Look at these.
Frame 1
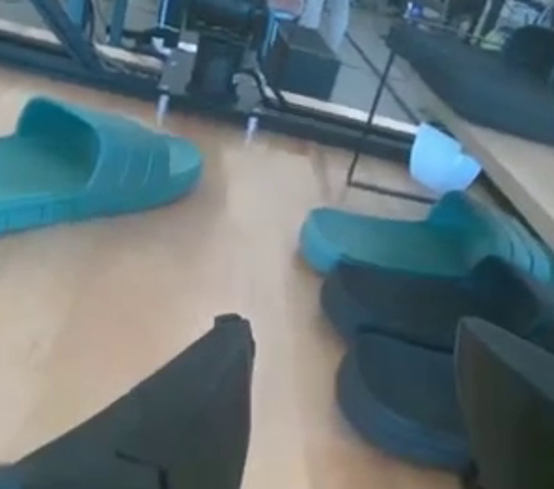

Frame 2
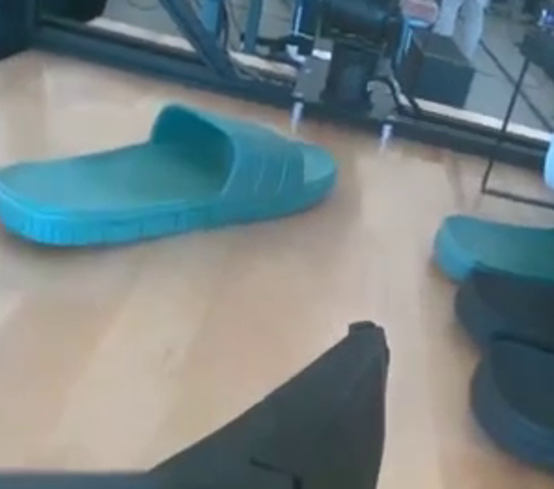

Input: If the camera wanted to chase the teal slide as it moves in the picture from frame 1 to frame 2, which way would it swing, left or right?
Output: right
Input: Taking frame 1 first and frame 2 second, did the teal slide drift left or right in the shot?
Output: right
